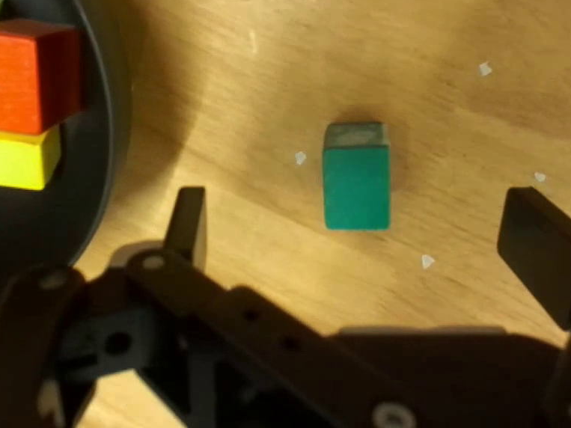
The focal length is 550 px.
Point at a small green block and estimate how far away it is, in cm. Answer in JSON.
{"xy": [356, 184], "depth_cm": 20.0}
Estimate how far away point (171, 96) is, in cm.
23.6
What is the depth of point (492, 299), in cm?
24.4
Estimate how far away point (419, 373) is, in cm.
8.5
